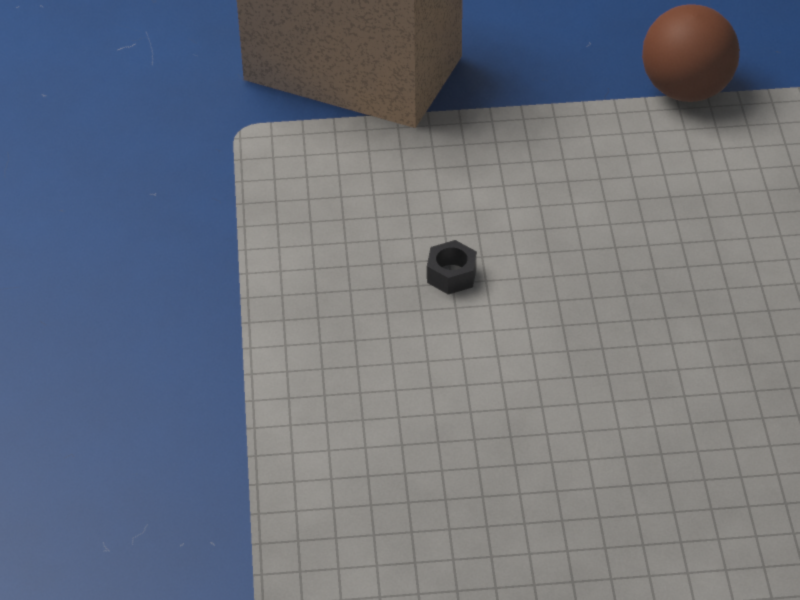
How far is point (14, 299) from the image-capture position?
86.3 cm

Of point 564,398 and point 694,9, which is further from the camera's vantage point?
point 694,9

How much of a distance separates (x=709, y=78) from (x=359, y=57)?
0.15m

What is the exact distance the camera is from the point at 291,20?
91.7 centimetres

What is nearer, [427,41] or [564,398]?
[564,398]

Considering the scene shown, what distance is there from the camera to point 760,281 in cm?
86.4

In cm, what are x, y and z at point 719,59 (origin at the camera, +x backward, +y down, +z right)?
(-91.3, -10.4, 13.9)

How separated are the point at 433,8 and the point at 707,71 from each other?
0.12m

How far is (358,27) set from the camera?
0.90 meters

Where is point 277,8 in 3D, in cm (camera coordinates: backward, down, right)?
(-91.5, -12.7, -5.3)

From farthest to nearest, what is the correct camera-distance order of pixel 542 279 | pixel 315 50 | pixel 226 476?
pixel 315 50 > pixel 542 279 > pixel 226 476

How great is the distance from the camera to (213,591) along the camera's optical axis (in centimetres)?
76.0

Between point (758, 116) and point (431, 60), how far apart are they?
0.15 metres

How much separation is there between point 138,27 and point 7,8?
65 mm

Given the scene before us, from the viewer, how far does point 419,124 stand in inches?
36.75

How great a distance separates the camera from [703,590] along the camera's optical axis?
0.76m

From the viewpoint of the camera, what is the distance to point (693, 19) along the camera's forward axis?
914mm
